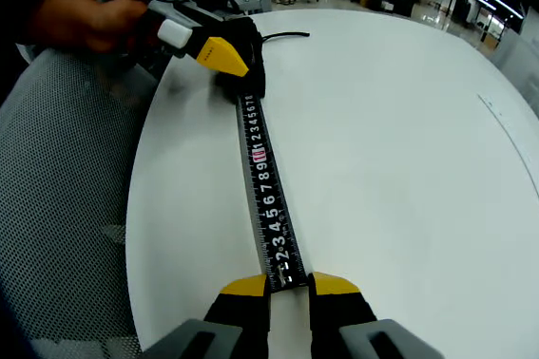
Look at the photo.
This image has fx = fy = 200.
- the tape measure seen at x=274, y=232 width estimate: 0.026 meters
